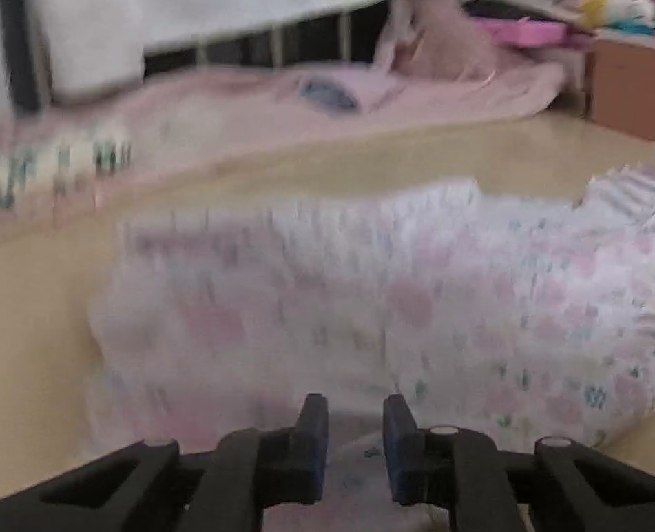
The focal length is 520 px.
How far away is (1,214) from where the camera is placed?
43.7 centimetres

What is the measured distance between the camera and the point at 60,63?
628mm

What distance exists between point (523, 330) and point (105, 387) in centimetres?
20.4

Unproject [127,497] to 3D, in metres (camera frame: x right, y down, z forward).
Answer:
(-0.032, 0.036, 0.070)

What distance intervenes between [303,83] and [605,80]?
1.445 feet

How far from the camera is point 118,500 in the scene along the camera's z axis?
0.069 meters

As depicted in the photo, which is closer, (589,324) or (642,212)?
(589,324)

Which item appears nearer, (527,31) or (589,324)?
(589,324)

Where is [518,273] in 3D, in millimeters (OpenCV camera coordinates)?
(104, 3, 269)

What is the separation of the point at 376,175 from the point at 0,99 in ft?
2.309

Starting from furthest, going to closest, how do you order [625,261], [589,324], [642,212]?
[642,212] → [625,261] → [589,324]

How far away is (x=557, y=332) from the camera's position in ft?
0.741

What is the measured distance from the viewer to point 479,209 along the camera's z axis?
0.363 m

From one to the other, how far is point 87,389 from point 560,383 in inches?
8.80

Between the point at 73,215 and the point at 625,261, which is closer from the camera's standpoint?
the point at 625,261

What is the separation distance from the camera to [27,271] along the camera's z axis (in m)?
0.357

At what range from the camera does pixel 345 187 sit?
45.8 cm

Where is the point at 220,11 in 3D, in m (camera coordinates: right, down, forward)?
(-0.167, -0.389, 0.710)

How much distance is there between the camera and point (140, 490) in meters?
0.073

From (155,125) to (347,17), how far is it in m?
0.465

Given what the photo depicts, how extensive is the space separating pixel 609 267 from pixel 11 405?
1.120 ft

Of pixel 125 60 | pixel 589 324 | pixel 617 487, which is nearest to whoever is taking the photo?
pixel 617 487

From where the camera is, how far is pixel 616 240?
29.9cm
